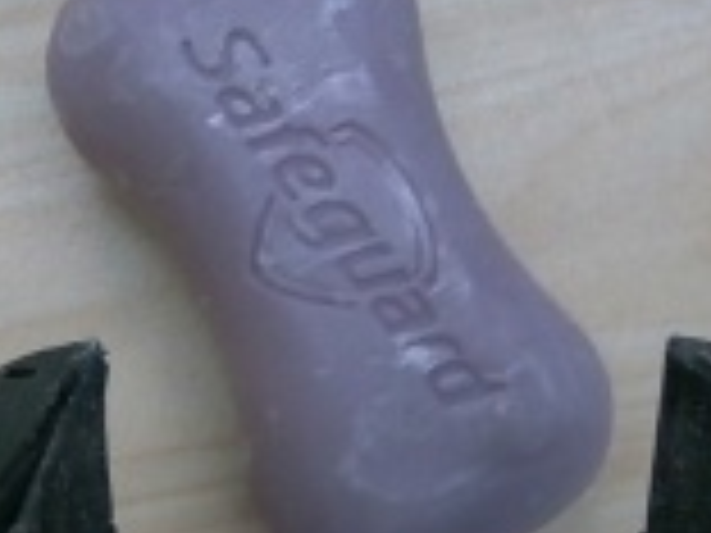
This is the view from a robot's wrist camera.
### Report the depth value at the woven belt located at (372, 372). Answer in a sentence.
I don't see any woven belt in this image.

### Where in the image do you see a purple soap bar, and how far from the camera (in metres)?
(330, 243), 0.124 m

### distance from camera to the spot at (654, 134)? Tell me briefly.
0.163 m.

